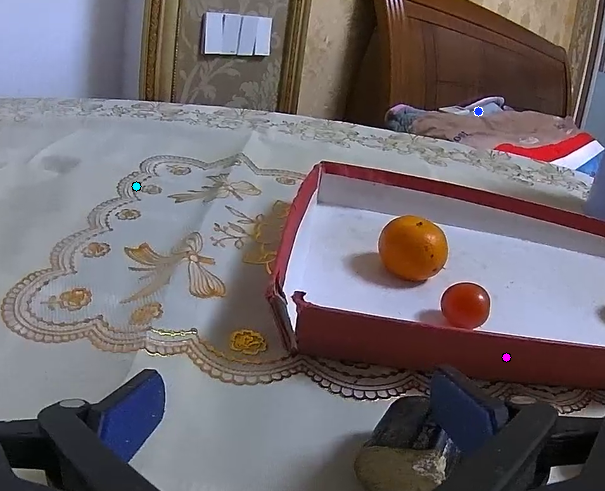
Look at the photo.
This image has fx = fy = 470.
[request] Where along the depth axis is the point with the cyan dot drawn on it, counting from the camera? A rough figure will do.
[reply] 37 cm.
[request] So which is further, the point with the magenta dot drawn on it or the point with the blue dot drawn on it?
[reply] The point with the blue dot drawn on it.
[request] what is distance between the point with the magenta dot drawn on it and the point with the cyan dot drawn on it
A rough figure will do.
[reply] 30 cm.
